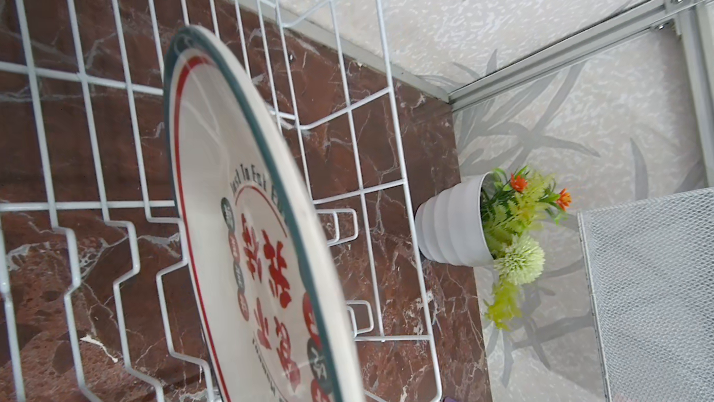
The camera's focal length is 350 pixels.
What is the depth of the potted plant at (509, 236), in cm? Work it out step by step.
True span: about 15.1 cm
Edge pixels: (457, 184), (542, 269)
Apparent span = sqrt((542 - 457)^2 + (269 - 184)^2) = 120 px
Depth = focal length * true span / apparent span = 350 * 15.1 / 120 = 44.0 cm
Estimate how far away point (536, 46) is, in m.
0.62
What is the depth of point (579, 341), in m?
0.64
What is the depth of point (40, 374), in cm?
21.4
